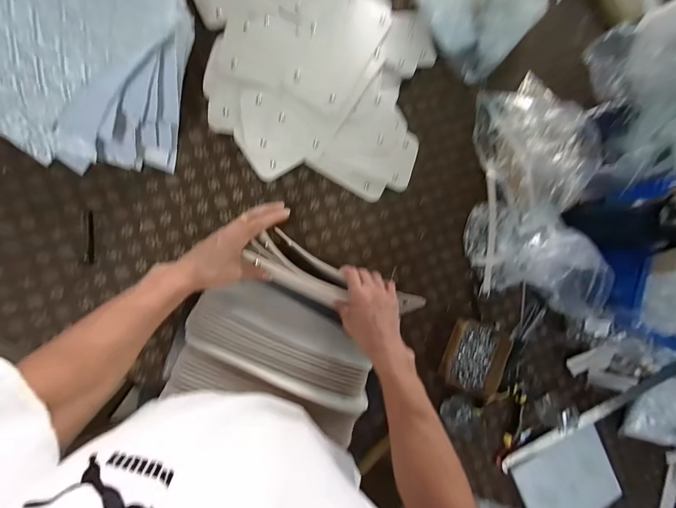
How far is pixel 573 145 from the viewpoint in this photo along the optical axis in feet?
2.142

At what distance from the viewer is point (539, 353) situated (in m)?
0.711

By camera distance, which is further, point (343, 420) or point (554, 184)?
point (554, 184)

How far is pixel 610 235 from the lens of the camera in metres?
0.628

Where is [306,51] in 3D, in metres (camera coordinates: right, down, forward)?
(-0.060, -0.387, 0.595)

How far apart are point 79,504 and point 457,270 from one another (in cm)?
66.6

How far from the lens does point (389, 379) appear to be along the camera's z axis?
1.345 feet

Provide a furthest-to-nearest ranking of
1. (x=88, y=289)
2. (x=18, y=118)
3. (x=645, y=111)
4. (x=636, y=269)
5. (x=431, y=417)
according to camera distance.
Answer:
(x=645, y=111)
(x=636, y=269)
(x=88, y=289)
(x=18, y=118)
(x=431, y=417)

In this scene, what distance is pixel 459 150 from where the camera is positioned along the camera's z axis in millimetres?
687

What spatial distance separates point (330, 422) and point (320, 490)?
243 millimetres

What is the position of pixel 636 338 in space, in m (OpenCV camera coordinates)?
(0.604, 0.170, 0.629)

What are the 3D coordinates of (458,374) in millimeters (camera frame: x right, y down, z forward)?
(259, 259, 668)

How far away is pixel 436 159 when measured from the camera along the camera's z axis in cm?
68.1

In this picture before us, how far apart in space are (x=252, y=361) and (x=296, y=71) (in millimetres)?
520

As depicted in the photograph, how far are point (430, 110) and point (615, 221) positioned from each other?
0.435m

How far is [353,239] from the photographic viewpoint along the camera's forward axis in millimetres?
644

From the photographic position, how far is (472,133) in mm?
697

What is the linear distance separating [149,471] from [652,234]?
0.830 meters

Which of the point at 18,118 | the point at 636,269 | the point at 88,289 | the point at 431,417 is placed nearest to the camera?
the point at 431,417

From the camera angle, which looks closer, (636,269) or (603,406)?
(636,269)

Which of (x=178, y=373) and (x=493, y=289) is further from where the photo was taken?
(x=493, y=289)

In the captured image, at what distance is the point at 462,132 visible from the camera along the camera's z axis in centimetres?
68.9

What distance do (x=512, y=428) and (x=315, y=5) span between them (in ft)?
3.239
